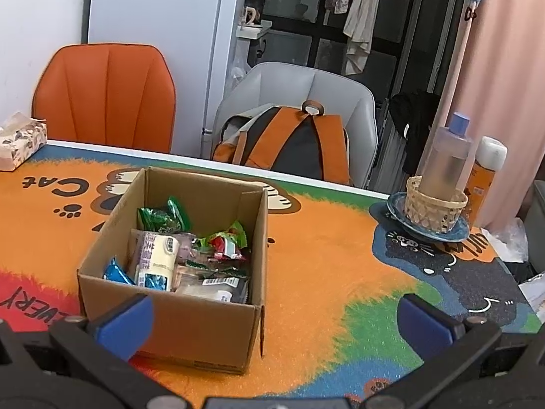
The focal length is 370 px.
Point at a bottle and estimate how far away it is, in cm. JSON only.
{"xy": [448, 157], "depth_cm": 55.8}
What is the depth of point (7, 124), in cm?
54.4
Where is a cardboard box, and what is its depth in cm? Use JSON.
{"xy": [203, 334], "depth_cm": 29.1}
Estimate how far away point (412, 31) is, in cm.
298.4
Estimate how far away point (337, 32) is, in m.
3.092
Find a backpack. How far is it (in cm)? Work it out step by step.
Pixel: (281, 139)
Edge pixels: (224, 123), (348, 146)
Apparent size = √((348 − 224)² + (146 − 123)²) = 126 px
True size ≈ 35.0 cm
Depth = focal length × true size / apparent size = 370 × 35.0 / 126 = 102.8 cm
